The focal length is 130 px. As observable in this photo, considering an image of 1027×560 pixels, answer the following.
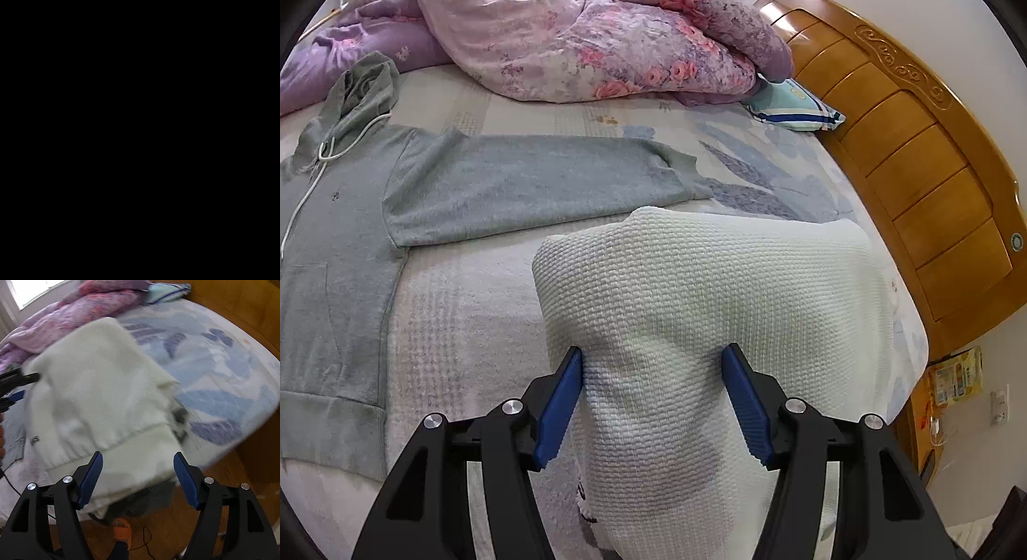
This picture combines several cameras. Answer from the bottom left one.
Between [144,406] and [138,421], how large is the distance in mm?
24

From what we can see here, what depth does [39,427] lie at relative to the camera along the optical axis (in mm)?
170

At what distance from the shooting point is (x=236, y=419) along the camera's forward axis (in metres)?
0.279

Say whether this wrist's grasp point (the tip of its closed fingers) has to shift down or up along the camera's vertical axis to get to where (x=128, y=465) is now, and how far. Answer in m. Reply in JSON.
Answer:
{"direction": "down", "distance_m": 0.025}

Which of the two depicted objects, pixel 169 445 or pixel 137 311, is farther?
pixel 137 311

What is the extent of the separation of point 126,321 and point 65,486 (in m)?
0.711

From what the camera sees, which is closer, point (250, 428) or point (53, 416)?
point (53, 416)

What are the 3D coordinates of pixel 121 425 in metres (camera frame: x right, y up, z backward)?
(-0.026, -0.008, -0.189)

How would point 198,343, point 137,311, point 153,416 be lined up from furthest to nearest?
point 137,311 > point 198,343 > point 153,416

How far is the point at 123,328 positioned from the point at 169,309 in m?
0.659

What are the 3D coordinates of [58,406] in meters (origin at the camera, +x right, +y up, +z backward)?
(-0.125, 0.021, -0.176)

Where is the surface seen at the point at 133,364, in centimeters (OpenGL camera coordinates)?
(-0.9, 8.6, -19.4)

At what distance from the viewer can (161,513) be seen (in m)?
0.627

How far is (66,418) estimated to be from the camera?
17.9 cm

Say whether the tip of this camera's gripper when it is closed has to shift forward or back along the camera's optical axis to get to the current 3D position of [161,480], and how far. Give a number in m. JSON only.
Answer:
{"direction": "forward", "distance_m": 0.035}

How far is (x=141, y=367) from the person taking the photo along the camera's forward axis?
0.196 meters

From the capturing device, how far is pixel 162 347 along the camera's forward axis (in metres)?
0.407

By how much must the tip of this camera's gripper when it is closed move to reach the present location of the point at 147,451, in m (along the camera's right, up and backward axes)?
(0.011, -0.007, -0.047)

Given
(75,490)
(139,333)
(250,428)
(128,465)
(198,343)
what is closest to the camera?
(75,490)

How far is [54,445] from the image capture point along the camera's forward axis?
17.0cm

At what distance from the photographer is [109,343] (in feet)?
0.616

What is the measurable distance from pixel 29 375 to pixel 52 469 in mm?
169

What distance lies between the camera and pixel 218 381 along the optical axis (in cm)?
33.0

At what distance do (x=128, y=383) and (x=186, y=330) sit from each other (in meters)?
0.474

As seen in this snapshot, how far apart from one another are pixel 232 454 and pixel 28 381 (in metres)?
1.001

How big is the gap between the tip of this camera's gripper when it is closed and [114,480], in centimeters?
6.5

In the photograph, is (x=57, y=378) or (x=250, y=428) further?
(x=250, y=428)
